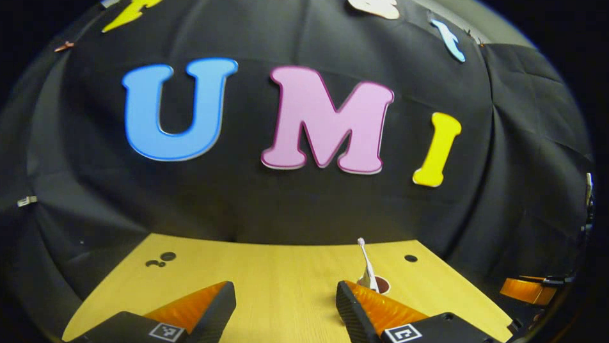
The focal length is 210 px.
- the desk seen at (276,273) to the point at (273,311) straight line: 154 mm
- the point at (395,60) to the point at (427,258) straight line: 787 mm
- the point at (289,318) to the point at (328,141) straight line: 492 mm
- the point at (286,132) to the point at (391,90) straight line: 324 mm
